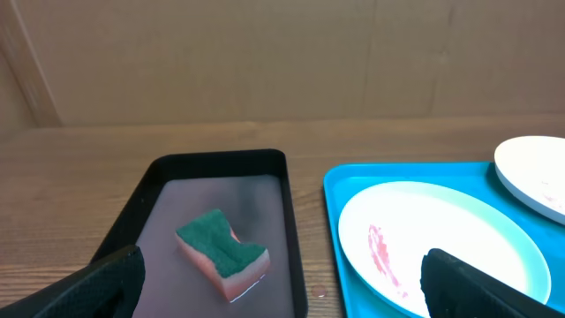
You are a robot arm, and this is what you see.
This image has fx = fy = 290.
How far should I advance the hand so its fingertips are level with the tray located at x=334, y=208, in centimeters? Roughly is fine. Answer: 23 centimetres
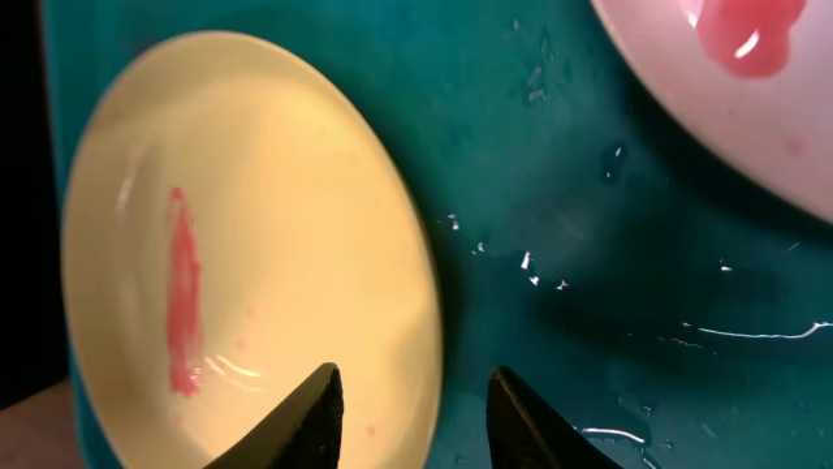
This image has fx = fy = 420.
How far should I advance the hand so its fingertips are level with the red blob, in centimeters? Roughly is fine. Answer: 2 centimetres
